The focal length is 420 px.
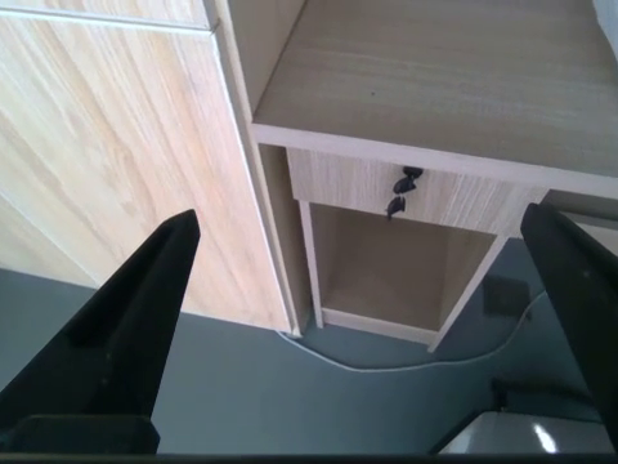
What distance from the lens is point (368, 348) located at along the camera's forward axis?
1.037 meters

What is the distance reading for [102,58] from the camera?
0.399m

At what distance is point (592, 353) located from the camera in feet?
0.307

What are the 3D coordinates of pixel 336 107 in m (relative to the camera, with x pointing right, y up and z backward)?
(0.031, 0.133, -0.454)

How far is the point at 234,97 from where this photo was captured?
0.416m

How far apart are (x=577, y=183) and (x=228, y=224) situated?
437 mm

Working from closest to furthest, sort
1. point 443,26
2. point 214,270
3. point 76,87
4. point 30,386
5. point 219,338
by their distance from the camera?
point 30,386 → point 76,87 → point 443,26 → point 214,270 → point 219,338

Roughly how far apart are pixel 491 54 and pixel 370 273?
59.3 centimetres

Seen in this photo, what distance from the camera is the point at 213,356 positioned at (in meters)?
1.052

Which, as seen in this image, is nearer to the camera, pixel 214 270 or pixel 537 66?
pixel 537 66

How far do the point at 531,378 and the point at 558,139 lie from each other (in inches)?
30.01

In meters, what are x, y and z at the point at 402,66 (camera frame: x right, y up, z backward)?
(0.109, 0.191, -0.486)

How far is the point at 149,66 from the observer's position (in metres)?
0.396

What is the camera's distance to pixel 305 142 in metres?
0.452

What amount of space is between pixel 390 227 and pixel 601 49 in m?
0.618

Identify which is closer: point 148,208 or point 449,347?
point 148,208

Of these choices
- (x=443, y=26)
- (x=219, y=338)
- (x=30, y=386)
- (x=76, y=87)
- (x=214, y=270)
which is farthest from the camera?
(x=219, y=338)

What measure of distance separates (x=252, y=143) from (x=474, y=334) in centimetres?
81.7

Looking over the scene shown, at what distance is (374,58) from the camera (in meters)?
0.495

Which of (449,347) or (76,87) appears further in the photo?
(449,347)

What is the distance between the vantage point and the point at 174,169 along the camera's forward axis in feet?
1.723

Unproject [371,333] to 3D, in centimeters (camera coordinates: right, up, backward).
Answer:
(15.9, -25.6, -105.5)

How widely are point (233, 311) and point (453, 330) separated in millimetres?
548
